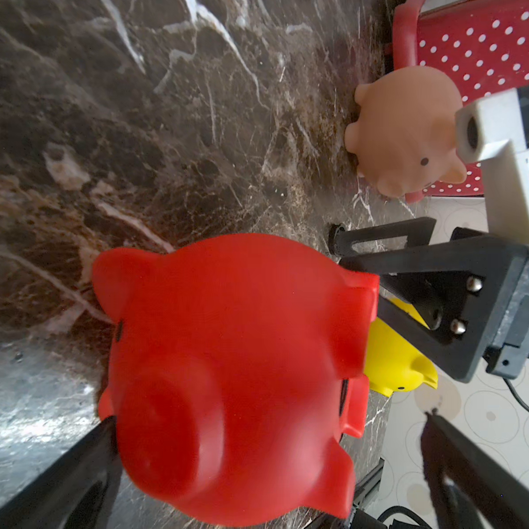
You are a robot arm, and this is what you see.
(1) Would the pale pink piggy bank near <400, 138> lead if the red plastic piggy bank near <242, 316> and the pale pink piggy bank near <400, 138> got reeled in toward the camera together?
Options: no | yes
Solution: no
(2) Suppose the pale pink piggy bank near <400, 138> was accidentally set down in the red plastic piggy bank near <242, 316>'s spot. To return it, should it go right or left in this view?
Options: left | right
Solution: right
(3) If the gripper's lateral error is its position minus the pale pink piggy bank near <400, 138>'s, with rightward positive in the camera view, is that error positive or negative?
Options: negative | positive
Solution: negative
